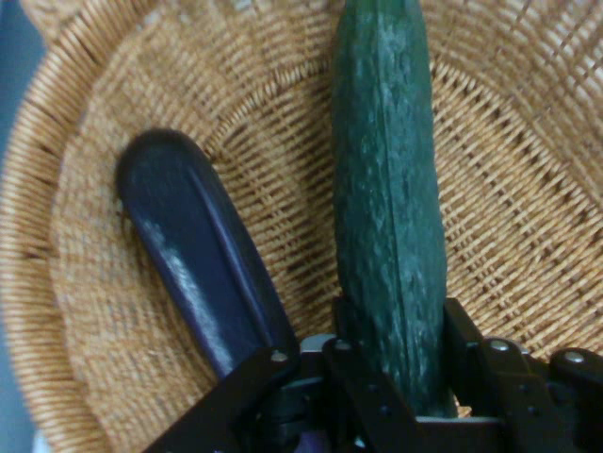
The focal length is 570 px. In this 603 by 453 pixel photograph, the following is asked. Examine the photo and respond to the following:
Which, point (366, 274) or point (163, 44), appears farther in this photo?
point (163, 44)

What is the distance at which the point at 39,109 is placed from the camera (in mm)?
214

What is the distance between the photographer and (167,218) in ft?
0.75

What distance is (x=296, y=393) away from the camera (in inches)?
5.11

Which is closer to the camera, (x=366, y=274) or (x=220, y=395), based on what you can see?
(x=220, y=395)

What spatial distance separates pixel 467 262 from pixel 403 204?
0.320ft

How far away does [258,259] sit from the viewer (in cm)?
23.8

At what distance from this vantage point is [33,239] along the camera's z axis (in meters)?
0.22

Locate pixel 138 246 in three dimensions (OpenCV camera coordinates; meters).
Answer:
(-0.074, 0.009, 0.258)

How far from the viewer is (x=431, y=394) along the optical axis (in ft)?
0.50

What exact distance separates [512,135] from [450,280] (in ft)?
0.23

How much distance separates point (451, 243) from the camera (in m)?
0.25

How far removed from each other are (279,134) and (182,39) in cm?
5.9

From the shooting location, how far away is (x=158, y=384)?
243 mm

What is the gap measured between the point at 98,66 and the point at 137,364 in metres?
0.12

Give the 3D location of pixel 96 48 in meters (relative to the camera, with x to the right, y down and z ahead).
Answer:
(-0.081, -0.070, 0.226)

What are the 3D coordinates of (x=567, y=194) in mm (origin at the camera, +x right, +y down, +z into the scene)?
(112, -13, 244)

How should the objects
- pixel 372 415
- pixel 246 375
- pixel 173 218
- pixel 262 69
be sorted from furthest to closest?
pixel 262 69 > pixel 173 218 > pixel 246 375 > pixel 372 415

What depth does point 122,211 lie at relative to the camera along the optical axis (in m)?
0.25

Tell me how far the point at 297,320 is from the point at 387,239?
0.345 ft

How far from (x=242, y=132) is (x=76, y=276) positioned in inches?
3.79

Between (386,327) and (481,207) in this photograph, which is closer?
(386,327)

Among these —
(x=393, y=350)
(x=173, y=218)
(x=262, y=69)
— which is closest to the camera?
(x=393, y=350)
